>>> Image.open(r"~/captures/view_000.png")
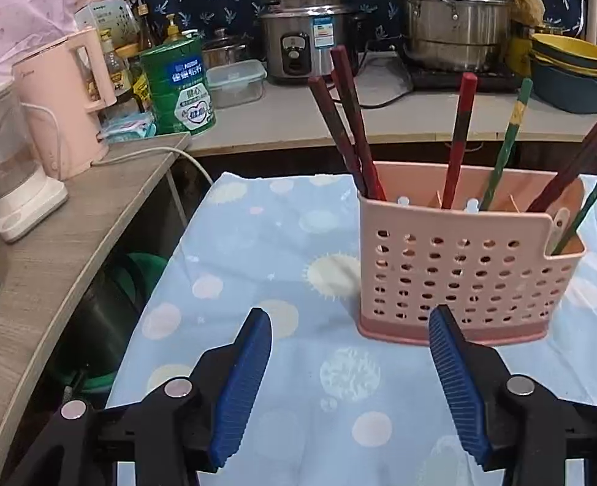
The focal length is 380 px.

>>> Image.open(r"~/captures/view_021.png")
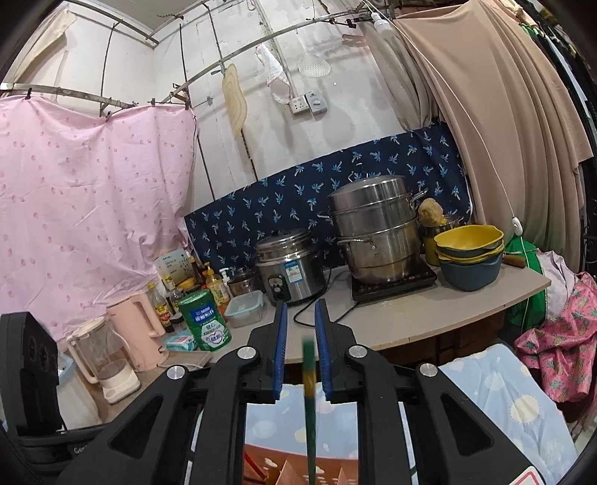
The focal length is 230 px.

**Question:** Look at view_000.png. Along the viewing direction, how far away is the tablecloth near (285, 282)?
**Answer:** 39.4 cm.

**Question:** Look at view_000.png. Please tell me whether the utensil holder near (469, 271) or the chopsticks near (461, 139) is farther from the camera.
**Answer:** The utensil holder.

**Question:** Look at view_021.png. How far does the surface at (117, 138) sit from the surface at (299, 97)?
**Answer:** 94.3 cm.

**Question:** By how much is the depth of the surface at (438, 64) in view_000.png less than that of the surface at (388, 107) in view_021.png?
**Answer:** 22.4 cm.

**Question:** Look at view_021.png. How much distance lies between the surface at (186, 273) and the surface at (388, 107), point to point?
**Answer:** 136.9 cm.

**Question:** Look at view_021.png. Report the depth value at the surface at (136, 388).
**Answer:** 44.6 cm.

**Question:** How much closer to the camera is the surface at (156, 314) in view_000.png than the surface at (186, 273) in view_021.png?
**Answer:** 74.5 cm.

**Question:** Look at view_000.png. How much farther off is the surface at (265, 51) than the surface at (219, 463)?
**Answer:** 79.1 cm.

